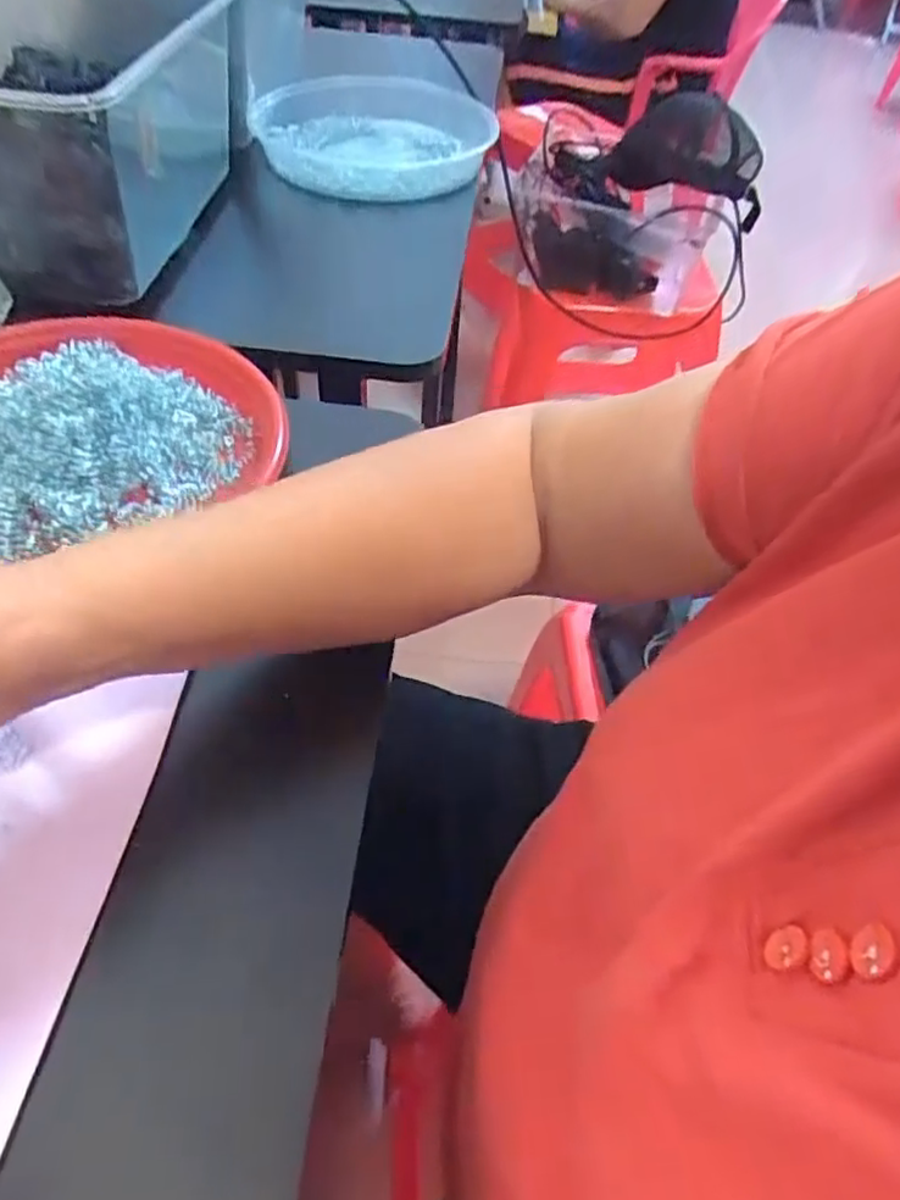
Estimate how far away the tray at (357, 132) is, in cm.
76.6
